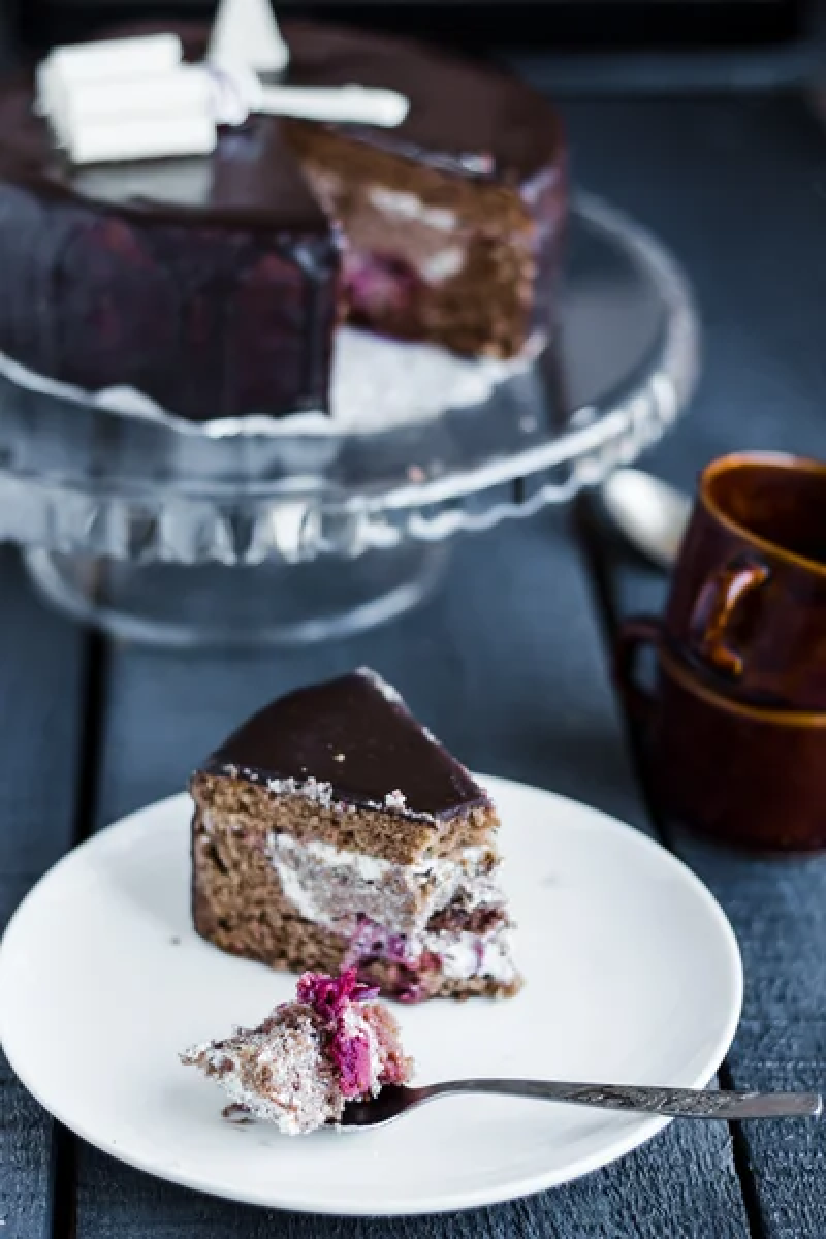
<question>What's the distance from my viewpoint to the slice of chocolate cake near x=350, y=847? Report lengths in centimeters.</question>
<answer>79.7 cm</answer>
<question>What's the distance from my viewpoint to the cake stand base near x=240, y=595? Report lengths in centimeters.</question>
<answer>99.9 cm</answer>
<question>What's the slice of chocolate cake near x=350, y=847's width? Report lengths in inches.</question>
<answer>2.9 in</answer>
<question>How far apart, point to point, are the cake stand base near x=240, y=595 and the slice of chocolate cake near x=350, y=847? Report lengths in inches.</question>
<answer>8.5 in</answer>
